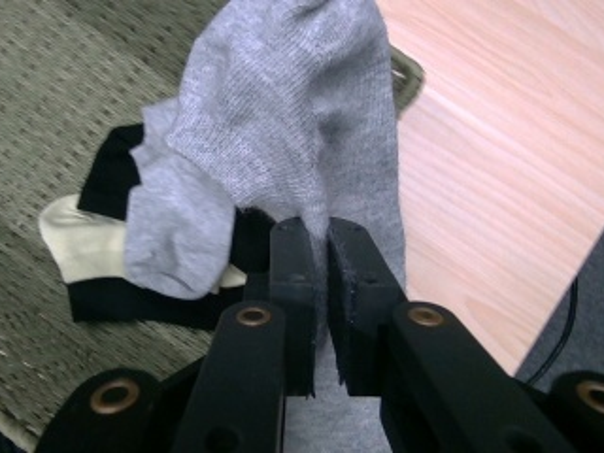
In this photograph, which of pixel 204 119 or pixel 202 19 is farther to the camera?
pixel 202 19

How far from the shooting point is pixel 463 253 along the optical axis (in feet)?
1.043

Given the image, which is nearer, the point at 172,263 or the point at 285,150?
the point at 285,150

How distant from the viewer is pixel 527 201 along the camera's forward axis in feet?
1.061

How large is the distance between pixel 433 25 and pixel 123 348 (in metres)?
0.348

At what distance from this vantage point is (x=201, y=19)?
32.5cm

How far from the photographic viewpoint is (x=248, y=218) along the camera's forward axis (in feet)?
0.887

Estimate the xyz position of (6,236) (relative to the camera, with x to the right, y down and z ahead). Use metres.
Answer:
(-0.229, 0.008, 0.303)

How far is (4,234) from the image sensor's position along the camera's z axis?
303 millimetres

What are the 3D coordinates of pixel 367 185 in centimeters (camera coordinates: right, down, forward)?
(2.3, -1.4, 14.5)

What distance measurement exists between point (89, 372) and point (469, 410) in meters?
0.294

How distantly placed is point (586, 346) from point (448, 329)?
3.640 feet

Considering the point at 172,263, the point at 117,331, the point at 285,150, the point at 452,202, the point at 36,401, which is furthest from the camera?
the point at 452,202

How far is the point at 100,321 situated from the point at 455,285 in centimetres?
26.7

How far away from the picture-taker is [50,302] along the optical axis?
299 mm

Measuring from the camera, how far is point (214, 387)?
2.20 inches

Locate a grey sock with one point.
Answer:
(323, 121)

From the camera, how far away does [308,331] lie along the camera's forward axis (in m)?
0.082
